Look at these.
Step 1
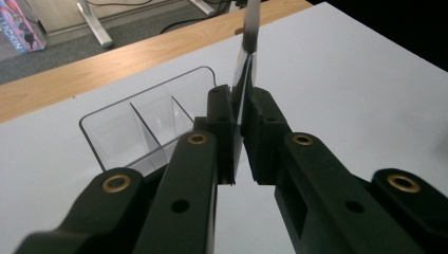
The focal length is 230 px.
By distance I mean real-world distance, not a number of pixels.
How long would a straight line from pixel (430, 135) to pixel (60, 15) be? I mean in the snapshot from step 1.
72.7 inches
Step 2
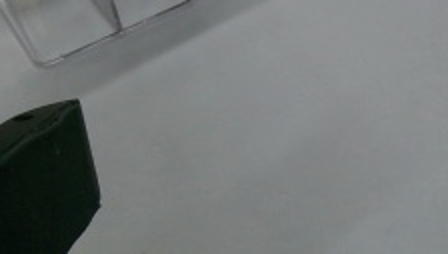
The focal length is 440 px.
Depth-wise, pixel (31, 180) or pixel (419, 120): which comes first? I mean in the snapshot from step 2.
pixel (31, 180)
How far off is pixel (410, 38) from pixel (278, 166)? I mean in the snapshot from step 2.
4.4 inches
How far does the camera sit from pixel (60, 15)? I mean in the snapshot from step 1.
55.6 inches
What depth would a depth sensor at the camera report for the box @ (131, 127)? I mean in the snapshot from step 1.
8.9 inches
